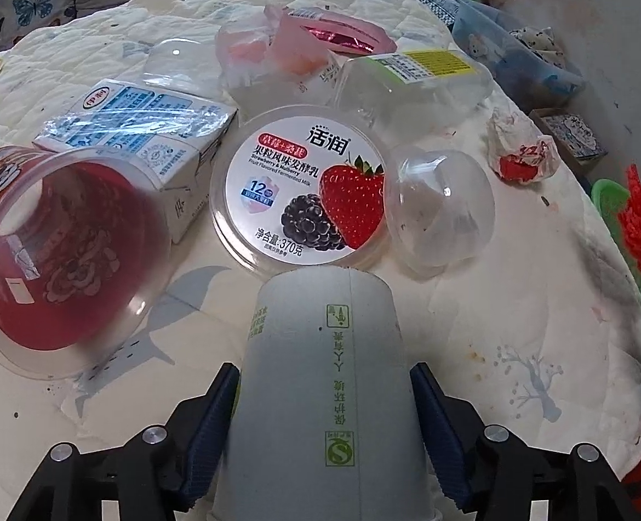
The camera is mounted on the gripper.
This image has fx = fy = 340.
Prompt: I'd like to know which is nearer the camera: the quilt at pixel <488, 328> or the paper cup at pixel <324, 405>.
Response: The paper cup

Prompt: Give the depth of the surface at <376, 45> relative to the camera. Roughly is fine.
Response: 26 cm

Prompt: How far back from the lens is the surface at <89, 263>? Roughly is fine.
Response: 14 cm

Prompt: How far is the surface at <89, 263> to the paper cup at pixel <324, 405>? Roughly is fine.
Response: 14 cm

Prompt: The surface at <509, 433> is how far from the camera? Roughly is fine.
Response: 7 cm

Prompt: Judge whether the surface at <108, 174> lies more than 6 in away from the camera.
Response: No

